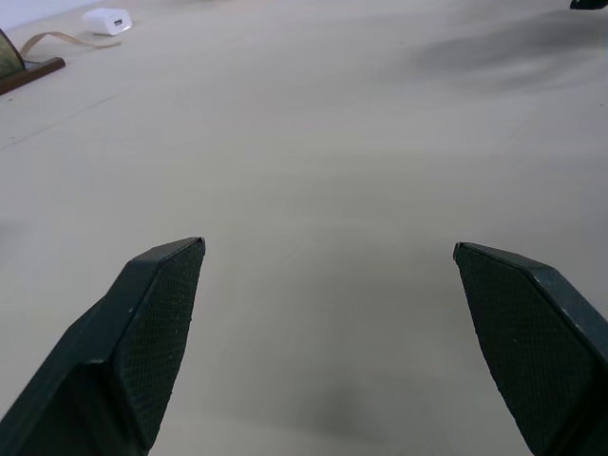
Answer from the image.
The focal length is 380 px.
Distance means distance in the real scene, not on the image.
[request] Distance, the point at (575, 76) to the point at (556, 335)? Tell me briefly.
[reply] approx 27.3 cm
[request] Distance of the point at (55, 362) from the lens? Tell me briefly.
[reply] The camera is 5.6 cm from the point at (55, 362).
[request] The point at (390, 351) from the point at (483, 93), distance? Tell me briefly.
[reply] Best guess: 21.7 cm.
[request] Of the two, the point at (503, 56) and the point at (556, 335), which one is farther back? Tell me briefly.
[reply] The point at (503, 56) is further away.
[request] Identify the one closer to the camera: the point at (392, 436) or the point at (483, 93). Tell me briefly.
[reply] The point at (392, 436), I think.
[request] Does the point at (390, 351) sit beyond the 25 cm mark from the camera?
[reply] no
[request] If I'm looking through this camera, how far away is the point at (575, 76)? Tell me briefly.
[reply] About 25.8 cm from the camera.
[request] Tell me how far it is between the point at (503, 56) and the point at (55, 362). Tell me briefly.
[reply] Close to 35.4 cm.
